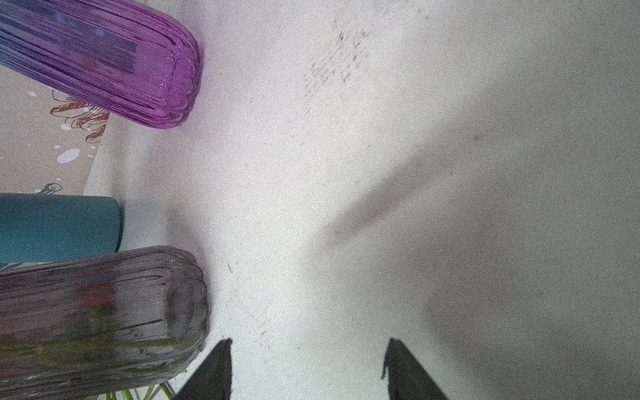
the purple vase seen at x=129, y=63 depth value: 23.2 cm
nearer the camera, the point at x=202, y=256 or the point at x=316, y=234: The point at x=316, y=234
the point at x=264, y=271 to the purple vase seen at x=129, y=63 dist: 21.6 cm
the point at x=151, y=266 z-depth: 20.6 cm
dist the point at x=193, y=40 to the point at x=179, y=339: 25.7 cm
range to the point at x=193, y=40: 26.2 cm
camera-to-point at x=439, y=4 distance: 11.5 cm
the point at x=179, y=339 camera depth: 19.1 cm
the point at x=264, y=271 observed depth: 17.3 cm
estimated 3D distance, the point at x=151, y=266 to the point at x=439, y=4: 24.2 cm
